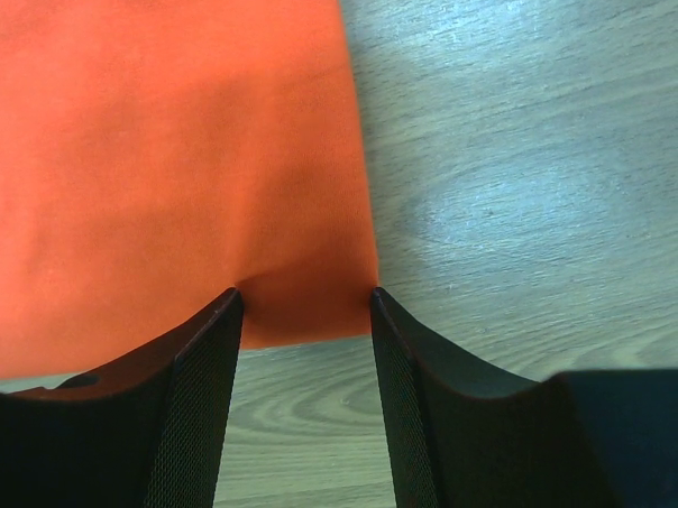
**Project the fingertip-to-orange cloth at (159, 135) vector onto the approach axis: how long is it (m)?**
approximately 0.034 m

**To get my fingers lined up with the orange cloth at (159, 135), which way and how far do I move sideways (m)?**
0.045 m to the left

